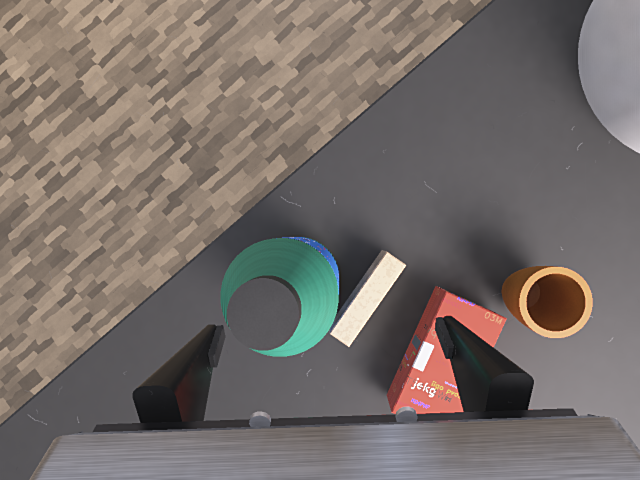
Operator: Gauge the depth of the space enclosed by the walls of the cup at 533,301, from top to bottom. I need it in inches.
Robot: 2 inches
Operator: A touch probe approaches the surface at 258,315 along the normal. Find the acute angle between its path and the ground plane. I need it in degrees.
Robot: 90 deg
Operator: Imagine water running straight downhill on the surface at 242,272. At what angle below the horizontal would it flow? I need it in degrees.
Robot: 61 deg
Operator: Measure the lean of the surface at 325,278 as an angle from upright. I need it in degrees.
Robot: 29 deg
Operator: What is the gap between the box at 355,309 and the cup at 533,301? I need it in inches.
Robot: 3 inches
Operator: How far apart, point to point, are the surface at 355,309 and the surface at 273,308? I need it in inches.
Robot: 5 inches
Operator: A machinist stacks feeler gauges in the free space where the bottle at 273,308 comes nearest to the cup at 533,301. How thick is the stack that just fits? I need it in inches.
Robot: 4 inches
